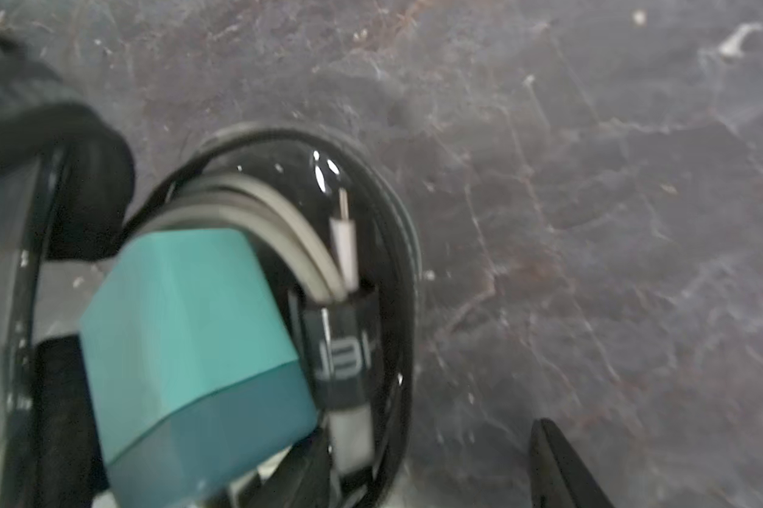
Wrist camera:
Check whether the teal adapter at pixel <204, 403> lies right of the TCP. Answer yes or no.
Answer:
No
